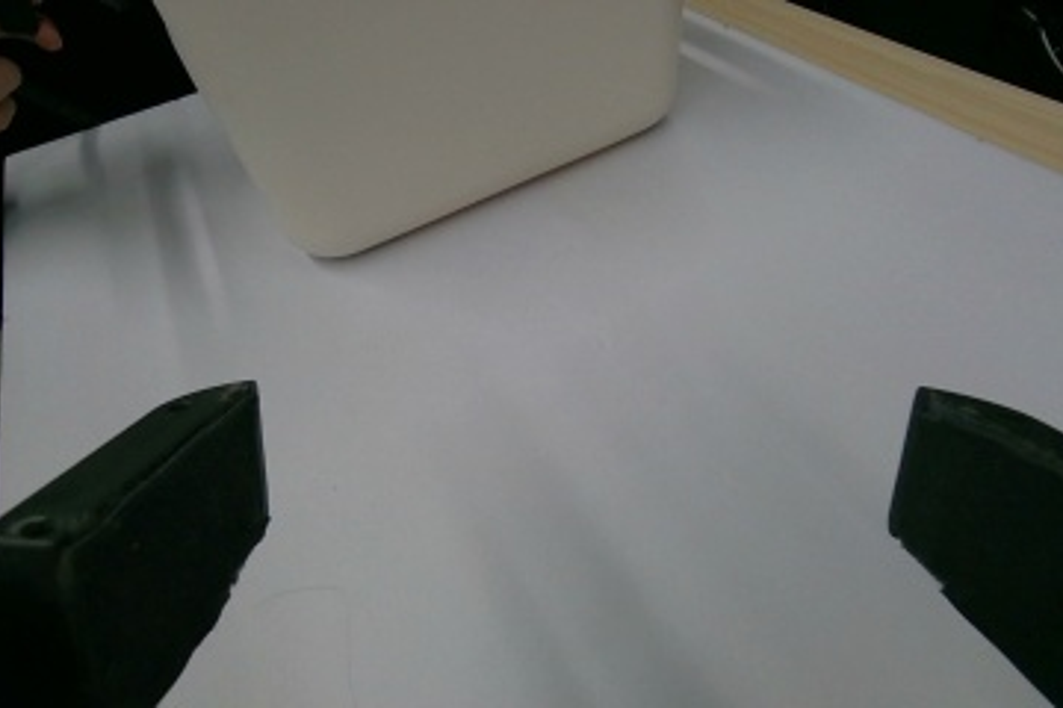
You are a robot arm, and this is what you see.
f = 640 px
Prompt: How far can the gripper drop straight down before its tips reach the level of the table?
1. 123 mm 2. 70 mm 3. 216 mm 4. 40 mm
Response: 1. 123 mm

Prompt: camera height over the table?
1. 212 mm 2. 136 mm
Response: 1. 212 mm

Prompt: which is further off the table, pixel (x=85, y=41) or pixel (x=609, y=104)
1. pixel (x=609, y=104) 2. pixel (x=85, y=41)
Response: 2. pixel (x=85, y=41)

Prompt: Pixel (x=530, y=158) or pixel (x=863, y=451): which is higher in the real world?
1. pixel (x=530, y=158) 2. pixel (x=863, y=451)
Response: 1. pixel (x=530, y=158)

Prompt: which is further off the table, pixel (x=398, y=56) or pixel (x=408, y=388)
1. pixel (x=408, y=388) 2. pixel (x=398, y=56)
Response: 2. pixel (x=398, y=56)

